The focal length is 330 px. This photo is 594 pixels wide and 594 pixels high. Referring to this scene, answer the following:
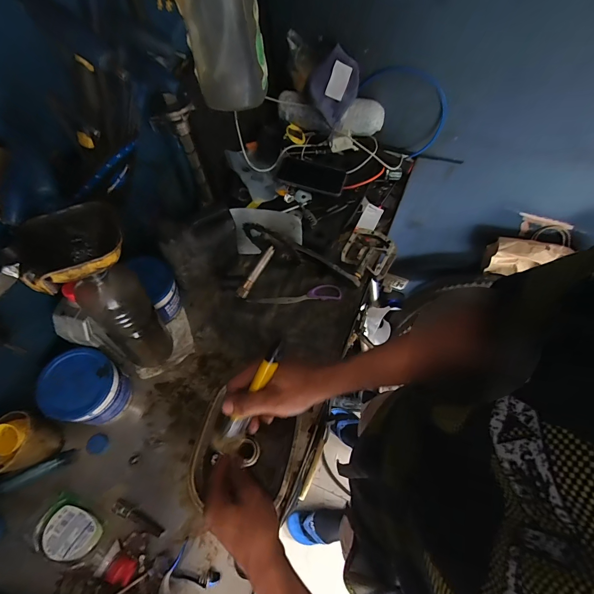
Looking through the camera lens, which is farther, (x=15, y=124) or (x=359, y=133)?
(x=359, y=133)

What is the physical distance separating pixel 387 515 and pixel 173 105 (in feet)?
2.101

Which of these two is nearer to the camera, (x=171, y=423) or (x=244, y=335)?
(x=171, y=423)

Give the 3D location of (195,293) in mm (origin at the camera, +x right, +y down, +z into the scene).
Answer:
(-208, -7, 671)

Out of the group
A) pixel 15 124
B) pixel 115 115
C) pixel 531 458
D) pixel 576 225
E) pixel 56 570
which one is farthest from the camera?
pixel 576 225

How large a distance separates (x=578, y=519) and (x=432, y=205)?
900 millimetres

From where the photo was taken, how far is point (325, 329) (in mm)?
635

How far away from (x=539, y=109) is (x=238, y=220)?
0.689 metres

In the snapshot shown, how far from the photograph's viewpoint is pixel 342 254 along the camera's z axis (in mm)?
683

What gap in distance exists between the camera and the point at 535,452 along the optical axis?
216 millimetres

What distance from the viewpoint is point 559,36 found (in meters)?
0.595

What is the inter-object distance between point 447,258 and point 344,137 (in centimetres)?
58.7

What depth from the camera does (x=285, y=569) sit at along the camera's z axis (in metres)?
0.341

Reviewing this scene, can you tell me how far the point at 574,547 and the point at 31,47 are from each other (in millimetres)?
578

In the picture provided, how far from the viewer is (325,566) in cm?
109.9

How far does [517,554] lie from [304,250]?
0.522m

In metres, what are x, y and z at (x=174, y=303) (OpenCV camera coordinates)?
(-0.228, 0.013, 0.608)

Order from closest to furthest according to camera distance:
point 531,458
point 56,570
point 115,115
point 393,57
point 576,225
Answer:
point 531,458 → point 115,115 → point 56,570 → point 393,57 → point 576,225

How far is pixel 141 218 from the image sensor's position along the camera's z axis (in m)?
0.616

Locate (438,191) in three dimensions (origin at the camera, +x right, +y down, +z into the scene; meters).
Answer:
(0.398, -0.296, 0.919)

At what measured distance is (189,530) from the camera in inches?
18.94

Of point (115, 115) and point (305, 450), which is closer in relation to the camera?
point (115, 115)

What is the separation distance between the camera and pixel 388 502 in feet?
1.248
